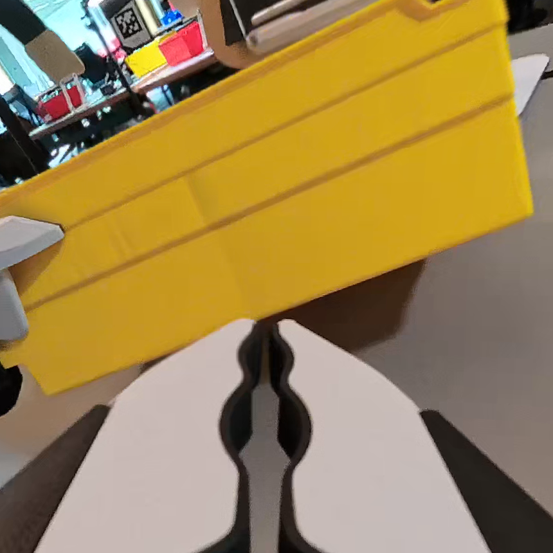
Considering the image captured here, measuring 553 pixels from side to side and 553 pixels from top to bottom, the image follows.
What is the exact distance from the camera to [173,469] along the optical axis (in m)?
0.08

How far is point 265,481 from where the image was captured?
9.89 inches

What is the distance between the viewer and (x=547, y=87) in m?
0.52

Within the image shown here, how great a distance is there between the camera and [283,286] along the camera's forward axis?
255mm

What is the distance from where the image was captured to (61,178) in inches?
9.61

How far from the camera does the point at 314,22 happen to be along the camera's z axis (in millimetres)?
485

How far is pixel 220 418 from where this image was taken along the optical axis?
9.1 cm

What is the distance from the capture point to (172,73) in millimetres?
2342
